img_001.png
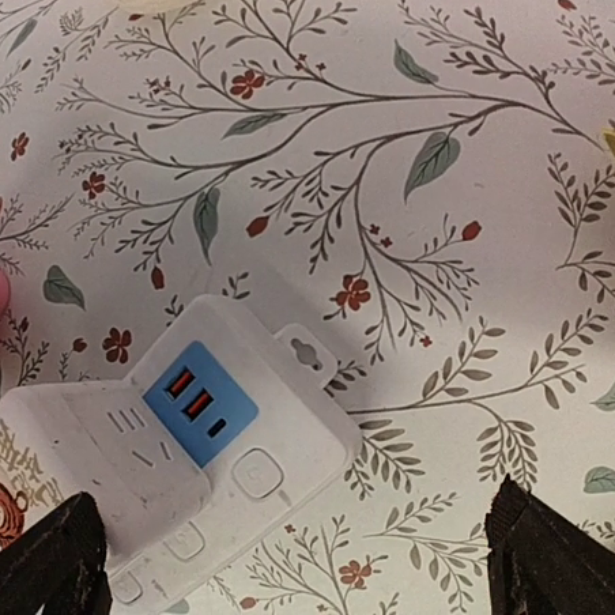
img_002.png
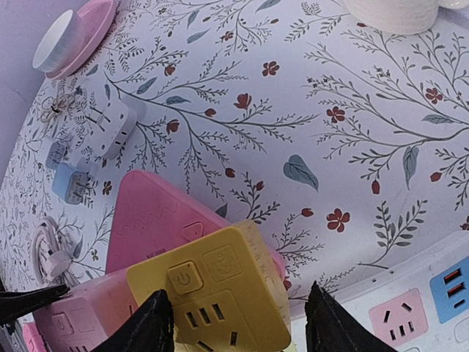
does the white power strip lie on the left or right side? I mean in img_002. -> Right.
